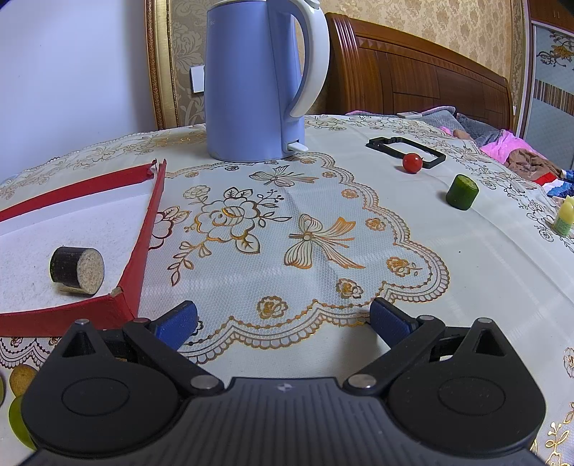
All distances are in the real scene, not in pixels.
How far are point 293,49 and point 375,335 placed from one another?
1.070ft

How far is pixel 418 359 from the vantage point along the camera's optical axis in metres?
0.066

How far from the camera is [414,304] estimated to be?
0.156 meters

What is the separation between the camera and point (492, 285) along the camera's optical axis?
16.1 centimetres

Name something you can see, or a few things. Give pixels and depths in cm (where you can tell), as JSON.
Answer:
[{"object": "blue kettle", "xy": [256, 82], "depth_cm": 28.4}, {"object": "small yellow bottle", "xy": [563, 217]}, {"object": "green cylinder", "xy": [462, 191], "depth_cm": 24.1}, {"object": "red ball", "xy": [411, 163], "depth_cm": 31.1}]

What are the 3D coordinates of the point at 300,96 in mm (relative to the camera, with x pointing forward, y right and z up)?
(282, 19, 166)

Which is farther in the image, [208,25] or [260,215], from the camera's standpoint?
[208,25]

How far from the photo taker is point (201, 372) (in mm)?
60

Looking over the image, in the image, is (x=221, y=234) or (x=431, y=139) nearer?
(x=221, y=234)

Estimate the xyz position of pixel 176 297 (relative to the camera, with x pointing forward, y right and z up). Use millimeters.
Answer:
(164, -71, -38)

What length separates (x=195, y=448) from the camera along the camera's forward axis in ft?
0.116

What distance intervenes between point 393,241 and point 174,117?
776 mm

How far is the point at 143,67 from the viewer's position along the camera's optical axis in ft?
2.167

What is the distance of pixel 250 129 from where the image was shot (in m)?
0.317

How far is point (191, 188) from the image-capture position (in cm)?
28.8

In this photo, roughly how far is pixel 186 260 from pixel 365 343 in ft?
0.452

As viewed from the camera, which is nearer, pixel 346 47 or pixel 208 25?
pixel 208 25
